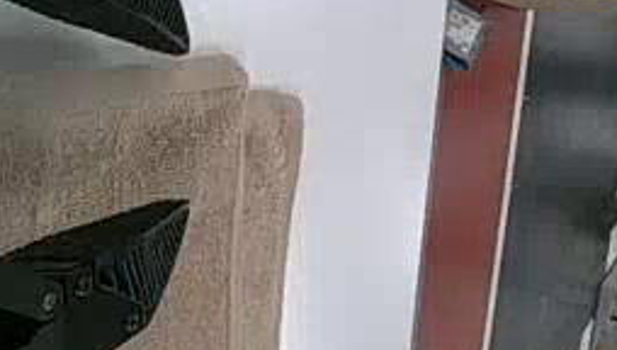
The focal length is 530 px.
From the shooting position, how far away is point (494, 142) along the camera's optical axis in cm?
264.2

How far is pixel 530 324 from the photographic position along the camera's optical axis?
150.73 inches

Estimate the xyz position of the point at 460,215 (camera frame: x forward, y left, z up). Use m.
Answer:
(2.496, -0.735, -0.194)

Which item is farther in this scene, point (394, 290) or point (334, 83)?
point (394, 290)

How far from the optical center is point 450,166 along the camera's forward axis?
231.4cm

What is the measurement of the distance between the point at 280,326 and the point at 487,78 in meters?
2.34

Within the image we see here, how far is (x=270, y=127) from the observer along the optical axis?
27.8cm

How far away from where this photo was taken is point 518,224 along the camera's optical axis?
320.3 centimetres

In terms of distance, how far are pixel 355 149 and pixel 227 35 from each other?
125 millimetres

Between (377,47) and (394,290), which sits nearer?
(377,47)

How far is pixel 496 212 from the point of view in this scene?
2877mm

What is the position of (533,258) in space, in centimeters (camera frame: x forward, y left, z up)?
(357.1, -157.2, -59.0)

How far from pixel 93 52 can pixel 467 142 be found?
234.7cm

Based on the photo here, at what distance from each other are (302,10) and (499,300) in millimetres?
3263

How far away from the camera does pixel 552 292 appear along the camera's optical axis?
164.19 inches

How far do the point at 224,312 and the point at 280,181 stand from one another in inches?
2.87

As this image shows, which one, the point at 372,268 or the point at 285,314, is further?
the point at 372,268

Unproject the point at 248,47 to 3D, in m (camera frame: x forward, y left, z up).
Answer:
(0.261, 0.029, 0.063)

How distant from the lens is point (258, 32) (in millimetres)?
263

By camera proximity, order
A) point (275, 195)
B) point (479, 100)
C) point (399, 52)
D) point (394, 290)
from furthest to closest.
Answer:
point (479, 100) → point (394, 290) → point (399, 52) → point (275, 195)

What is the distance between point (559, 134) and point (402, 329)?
3568 mm

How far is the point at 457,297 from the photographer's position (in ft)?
8.80

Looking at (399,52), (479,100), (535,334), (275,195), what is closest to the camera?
(275,195)
